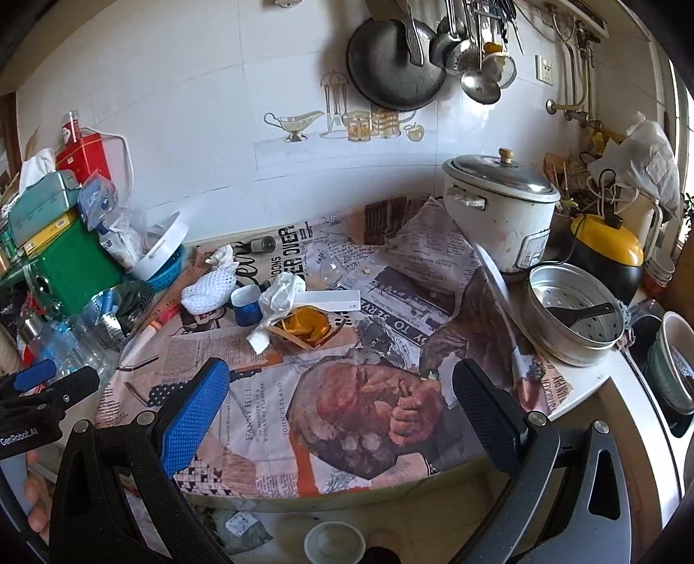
**Question:** In this picture, how far from the camera is pixel (x=364, y=106) in meters? No need to be exact.
**Answer:** 0.48m, roughly.

**Question:** Need depth of the crumpled white tissue @ (x=278, y=294) from the camera. I need it in meters. No need to be exact.
**Answer:** Its depth is about 0.41m.

**Question:** Find the depth of the blue cup @ (x=245, y=305). I need it in meters. No need to be exact.
**Answer:** Estimated at 0.41m.

